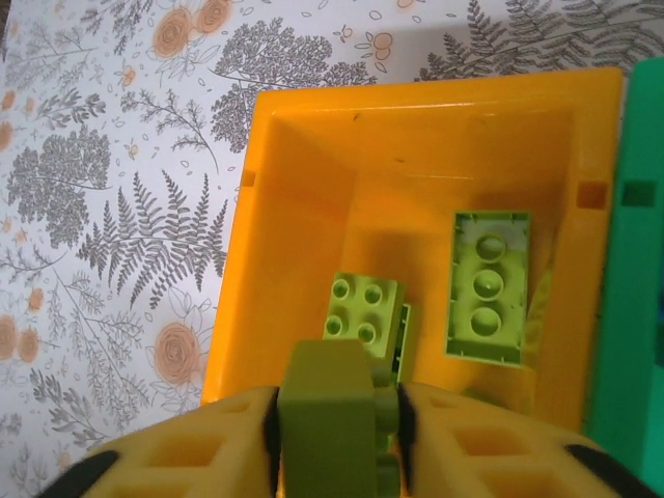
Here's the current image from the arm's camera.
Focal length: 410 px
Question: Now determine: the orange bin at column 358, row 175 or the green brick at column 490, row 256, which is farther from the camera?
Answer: The orange bin.

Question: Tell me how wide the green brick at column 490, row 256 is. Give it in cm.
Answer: Approximately 3.1cm.

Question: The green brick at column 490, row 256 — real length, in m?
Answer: Approximately 0.063m.

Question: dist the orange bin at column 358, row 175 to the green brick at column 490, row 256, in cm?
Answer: Approximately 7.8cm.

